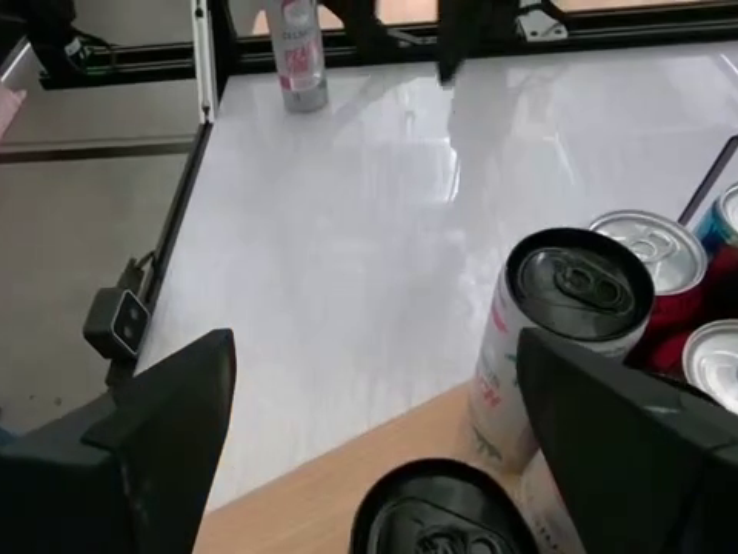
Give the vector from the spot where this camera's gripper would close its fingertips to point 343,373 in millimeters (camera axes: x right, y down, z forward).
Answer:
(-22, 58, 295)

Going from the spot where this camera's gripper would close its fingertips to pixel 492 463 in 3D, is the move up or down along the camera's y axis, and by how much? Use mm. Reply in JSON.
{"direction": "down", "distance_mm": 91}

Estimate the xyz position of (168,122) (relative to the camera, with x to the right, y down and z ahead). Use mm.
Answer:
(-870, -670, 2120)

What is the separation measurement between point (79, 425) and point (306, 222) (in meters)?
0.454

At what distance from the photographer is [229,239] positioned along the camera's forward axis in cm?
50.2

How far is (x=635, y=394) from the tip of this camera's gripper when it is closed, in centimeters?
4.8

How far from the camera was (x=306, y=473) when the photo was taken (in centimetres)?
31.3

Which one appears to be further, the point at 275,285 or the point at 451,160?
the point at 451,160

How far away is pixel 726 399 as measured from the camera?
8.12 inches

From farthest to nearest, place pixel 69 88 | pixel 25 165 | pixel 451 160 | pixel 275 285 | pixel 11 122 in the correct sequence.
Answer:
pixel 11 122 > pixel 25 165 > pixel 69 88 > pixel 451 160 > pixel 275 285

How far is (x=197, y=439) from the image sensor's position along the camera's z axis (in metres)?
0.080

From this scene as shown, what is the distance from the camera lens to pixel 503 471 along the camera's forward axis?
30.2 cm

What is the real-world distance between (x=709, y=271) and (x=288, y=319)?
300 mm

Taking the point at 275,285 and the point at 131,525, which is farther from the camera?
the point at 275,285

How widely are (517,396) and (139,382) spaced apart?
7.57 inches

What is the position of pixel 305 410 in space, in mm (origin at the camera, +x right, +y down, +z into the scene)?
(-50, 103, 387)

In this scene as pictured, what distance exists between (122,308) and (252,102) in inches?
14.24

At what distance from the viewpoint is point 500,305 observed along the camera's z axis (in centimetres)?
21.4

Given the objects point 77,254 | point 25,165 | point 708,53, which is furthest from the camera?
point 25,165

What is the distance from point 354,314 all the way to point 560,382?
0.343m

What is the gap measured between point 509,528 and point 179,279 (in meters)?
0.403

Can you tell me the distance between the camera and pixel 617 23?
0.693 metres

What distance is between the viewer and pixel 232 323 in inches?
17.27

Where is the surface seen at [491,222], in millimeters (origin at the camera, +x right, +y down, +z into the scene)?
(116, -52, 496)

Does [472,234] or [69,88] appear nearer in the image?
[472,234]

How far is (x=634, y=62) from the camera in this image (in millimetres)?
646

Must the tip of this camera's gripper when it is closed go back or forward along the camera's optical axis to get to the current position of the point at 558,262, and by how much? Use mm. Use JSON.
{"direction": "forward", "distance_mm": 103}
